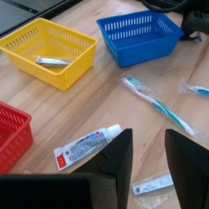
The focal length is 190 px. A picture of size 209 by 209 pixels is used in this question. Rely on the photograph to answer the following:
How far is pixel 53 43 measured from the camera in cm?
43.0

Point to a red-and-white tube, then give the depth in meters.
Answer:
(86,146), 0.278 meters

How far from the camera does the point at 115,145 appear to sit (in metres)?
0.083

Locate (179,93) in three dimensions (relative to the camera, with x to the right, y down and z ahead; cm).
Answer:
(14.2, -2.0, 34.1)

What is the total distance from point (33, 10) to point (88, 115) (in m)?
2.413

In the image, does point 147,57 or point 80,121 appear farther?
point 147,57

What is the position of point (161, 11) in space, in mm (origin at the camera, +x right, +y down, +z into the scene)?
(116, -190, 370)

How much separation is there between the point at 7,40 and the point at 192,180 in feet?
1.313

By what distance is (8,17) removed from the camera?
2221 millimetres

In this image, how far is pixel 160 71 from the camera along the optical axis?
382 millimetres

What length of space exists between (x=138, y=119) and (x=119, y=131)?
47mm

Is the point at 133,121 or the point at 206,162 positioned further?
the point at 133,121

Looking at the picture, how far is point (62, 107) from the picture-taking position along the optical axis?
340 mm

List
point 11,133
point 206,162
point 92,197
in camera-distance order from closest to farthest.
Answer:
1. point 92,197
2. point 206,162
3. point 11,133

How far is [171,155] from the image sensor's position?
8.8cm

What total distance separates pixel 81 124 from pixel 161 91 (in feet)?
0.521

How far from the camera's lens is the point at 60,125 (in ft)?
1.042

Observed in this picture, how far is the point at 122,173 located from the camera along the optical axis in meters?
0.070
